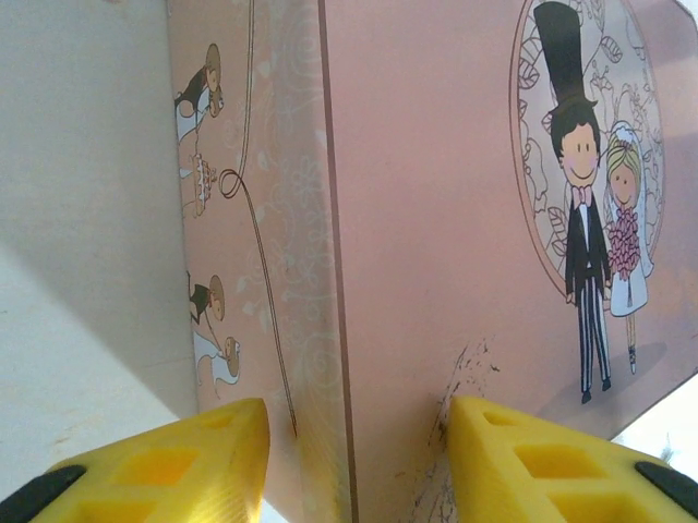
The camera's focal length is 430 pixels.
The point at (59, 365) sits 0.119 m from the camera.
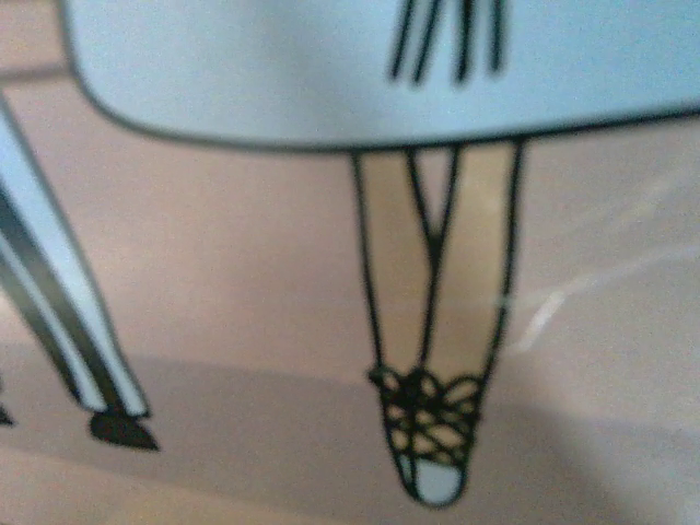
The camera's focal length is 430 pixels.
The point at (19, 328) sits 0.031 m from the camera.
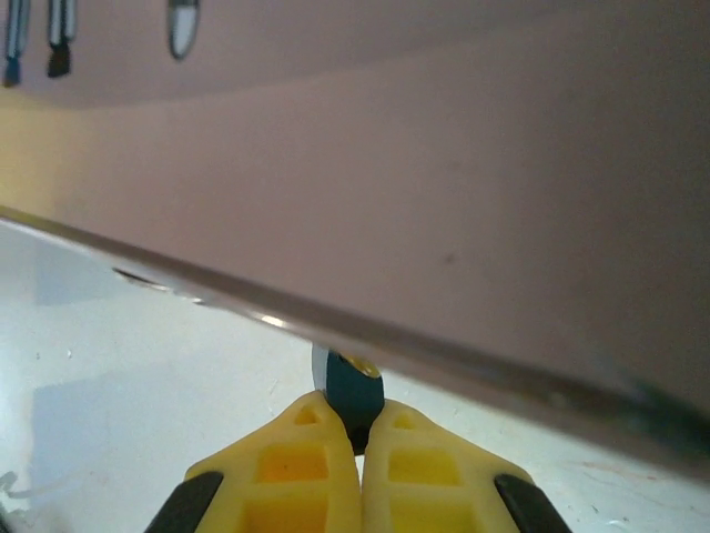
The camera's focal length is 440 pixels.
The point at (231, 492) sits 0.064 m from the camera.
